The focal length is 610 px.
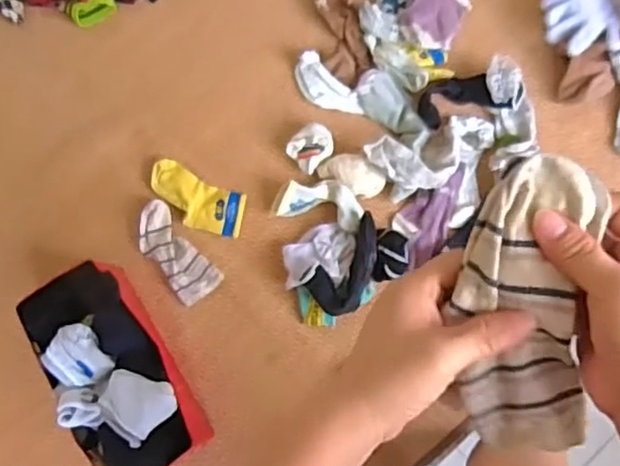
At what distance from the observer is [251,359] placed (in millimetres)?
842

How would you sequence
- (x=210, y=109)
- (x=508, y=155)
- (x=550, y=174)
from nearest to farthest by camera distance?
(x=550, y=174), (x=508, y=155), (x=210, y=109)

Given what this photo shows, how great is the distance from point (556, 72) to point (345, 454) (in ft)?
2.31

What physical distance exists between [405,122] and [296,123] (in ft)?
0.52

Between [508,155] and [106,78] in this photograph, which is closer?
[508,155]

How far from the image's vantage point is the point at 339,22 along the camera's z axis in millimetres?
888

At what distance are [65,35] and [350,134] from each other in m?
0.48

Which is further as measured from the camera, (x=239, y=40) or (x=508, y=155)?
(x=239, y=40)

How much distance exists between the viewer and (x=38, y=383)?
84.2cm

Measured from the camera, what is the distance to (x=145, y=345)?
0.77m

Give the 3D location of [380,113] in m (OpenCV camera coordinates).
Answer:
(0.100, -0.170, 0.866)

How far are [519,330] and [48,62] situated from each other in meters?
0.89

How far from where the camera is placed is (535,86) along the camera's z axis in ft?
2.82

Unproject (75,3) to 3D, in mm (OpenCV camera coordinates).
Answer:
(-360, -352, 924)

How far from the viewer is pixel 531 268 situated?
332 millimetres

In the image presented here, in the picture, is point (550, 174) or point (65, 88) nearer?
point (550, 174)

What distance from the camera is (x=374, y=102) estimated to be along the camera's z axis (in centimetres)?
86.0

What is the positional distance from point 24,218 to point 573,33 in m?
0.81

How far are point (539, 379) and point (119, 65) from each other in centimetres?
80.1

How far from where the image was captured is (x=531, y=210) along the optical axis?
33.4 cm

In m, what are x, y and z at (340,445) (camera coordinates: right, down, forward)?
(0.016, 0.114, 0.328)

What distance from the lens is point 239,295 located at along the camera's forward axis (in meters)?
0.85

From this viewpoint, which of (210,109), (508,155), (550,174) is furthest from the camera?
(210,109)
